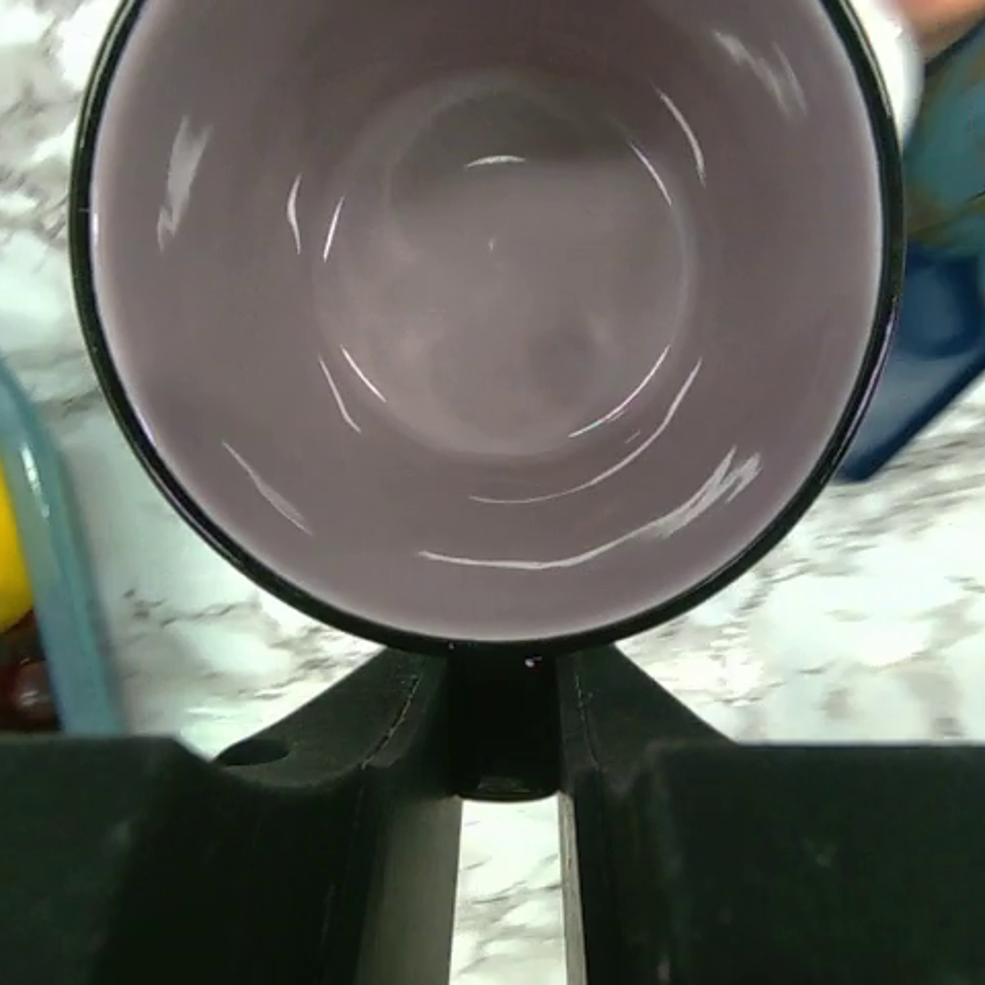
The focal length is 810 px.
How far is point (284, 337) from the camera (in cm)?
12.2
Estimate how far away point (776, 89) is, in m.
0.099
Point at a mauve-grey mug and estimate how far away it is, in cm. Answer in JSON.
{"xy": [489, 306], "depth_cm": 13.9}
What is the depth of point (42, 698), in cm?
27.4
